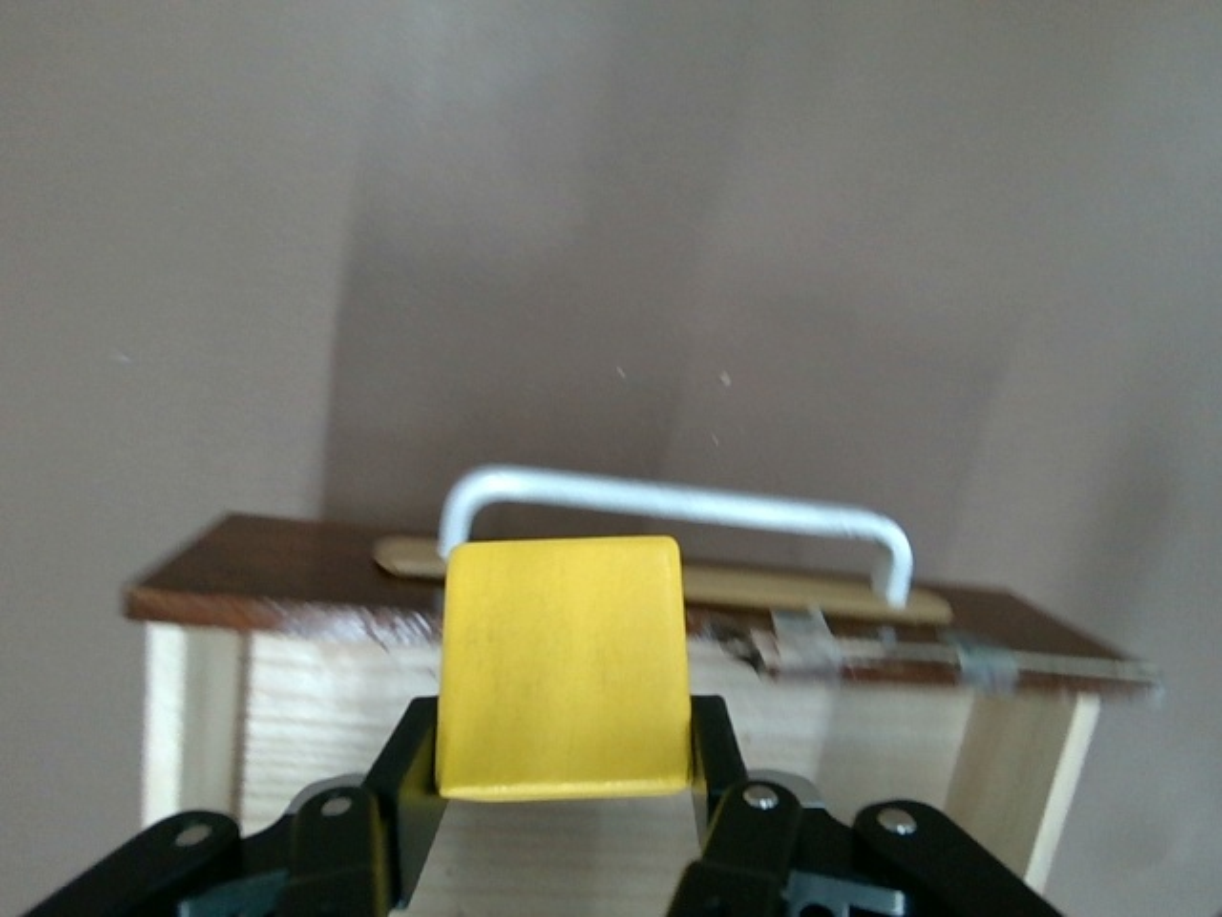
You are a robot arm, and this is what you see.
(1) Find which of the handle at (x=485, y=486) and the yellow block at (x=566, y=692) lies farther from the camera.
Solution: the handle
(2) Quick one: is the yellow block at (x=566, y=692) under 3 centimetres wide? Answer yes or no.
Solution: no
